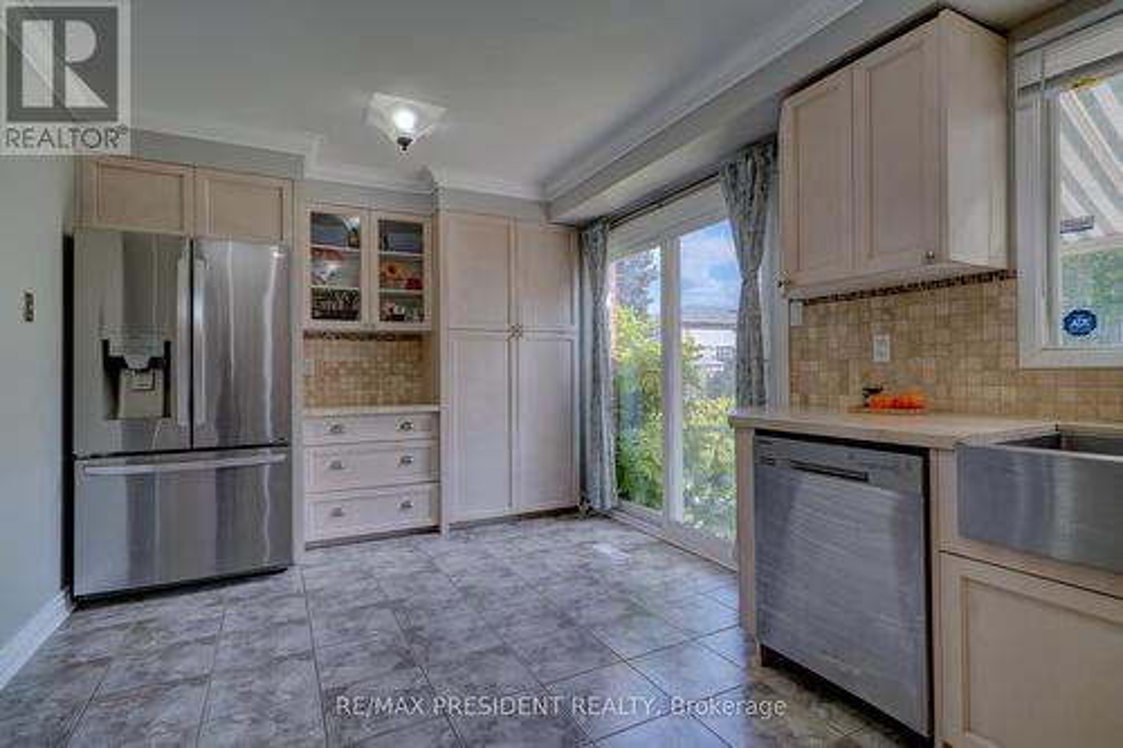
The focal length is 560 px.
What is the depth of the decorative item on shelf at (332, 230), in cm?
383.8
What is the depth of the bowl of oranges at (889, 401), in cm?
212.7
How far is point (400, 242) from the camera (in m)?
4.04
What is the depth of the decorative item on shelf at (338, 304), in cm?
386.1
